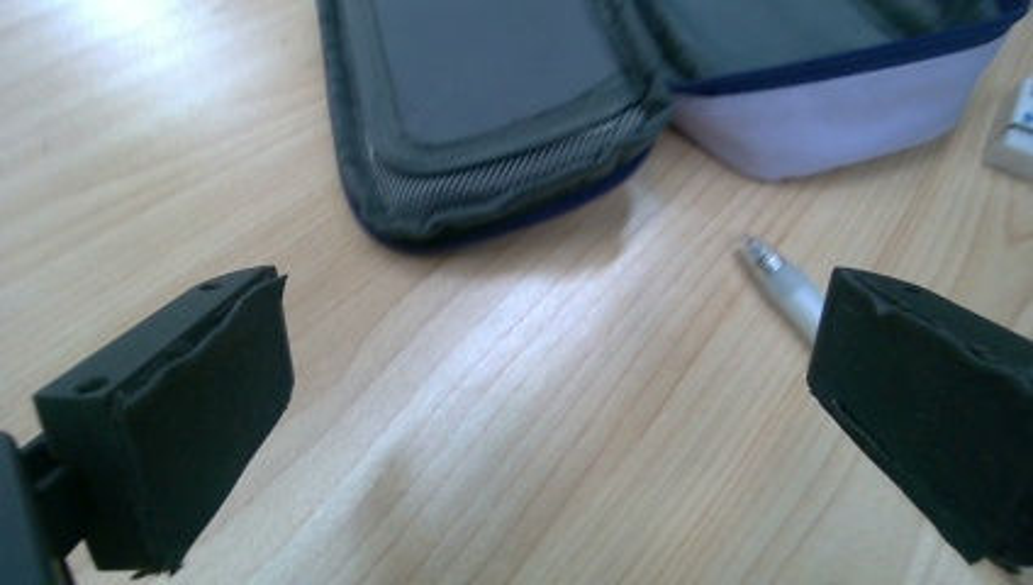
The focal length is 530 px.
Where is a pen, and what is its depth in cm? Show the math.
Position in the image: (795, 296)
Edge pixels: (771, 298), (800, 272)
Size in pixels = √((800 − 771)² + (298 − 272)²) = 39 px
Actual size ≈ 1.1 cm
Distance from the camera = focal length × actual size / size in pixels = 530 × 1.1 / 39 = 14.9 cm
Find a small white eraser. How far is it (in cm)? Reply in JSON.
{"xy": [1004, 157], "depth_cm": 18.6}
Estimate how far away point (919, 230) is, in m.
0.176
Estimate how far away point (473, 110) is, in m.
0.166
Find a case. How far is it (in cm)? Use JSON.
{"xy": [507, 101], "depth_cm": 16.5}
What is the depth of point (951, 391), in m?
0.062
